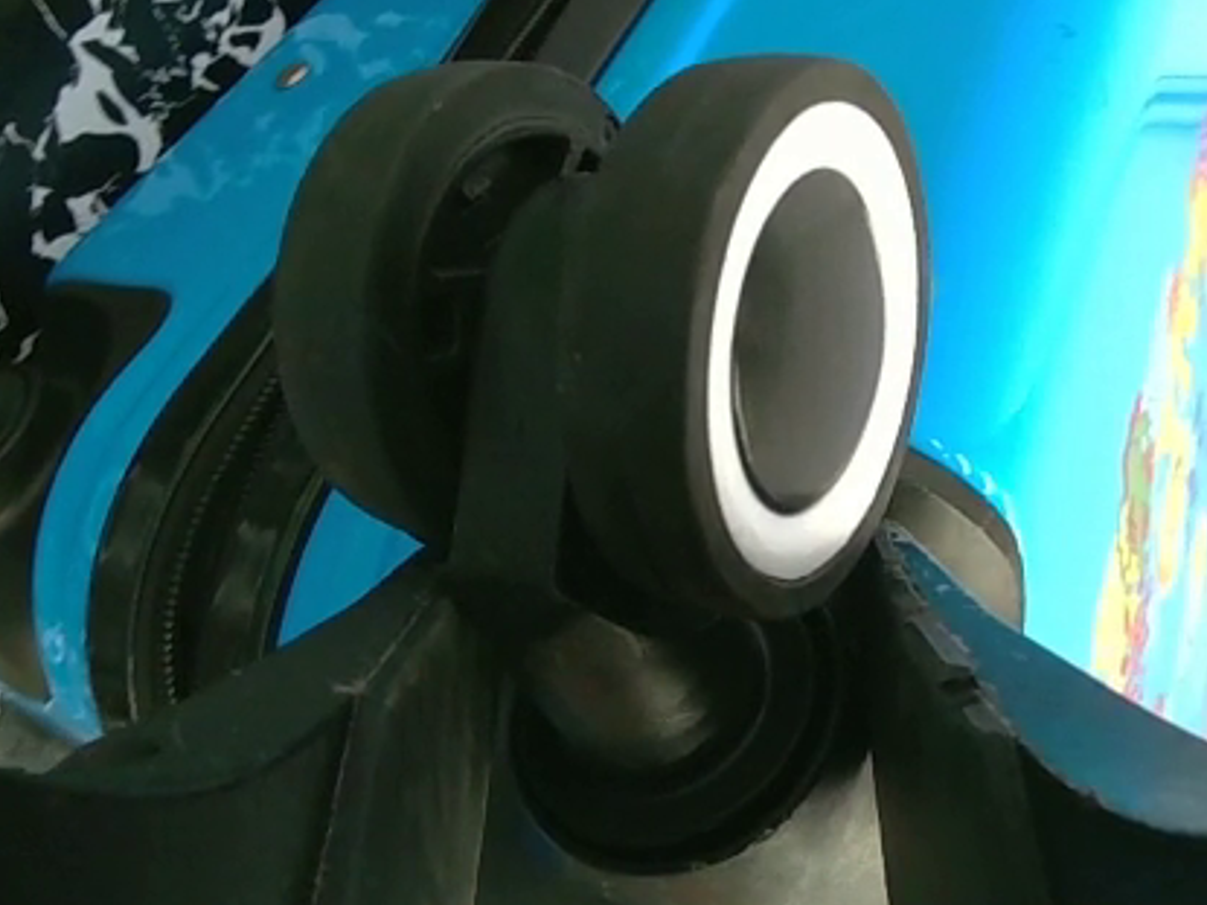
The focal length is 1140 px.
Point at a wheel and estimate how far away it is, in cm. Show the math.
Pixel: (798, 347)
Edges: (746, 62), (746, 612)
Size in the image = 612 - 62 = 550 px
Physical size ≈ 5.1 cm
Distance from the camera = focal length × physical size / size in the image = 1140 × 5.1 / 550 = 10.6 cm
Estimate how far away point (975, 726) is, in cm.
8.1
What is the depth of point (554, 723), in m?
0.126
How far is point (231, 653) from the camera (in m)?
0.181
